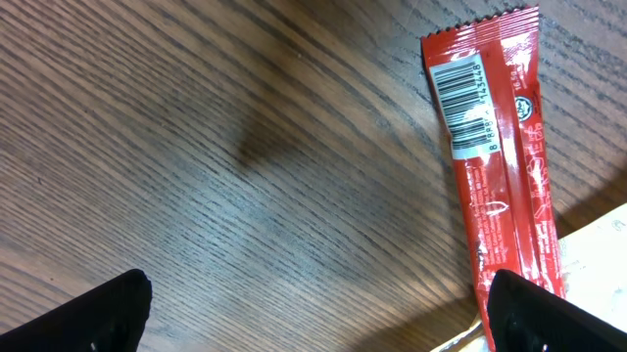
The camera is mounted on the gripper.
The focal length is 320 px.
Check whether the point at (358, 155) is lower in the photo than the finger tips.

no

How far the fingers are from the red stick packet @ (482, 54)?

about 9.2 cm

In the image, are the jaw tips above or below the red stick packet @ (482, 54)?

below

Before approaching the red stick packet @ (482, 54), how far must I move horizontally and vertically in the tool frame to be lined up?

5.5 cm to the right, then 6.3 cm up

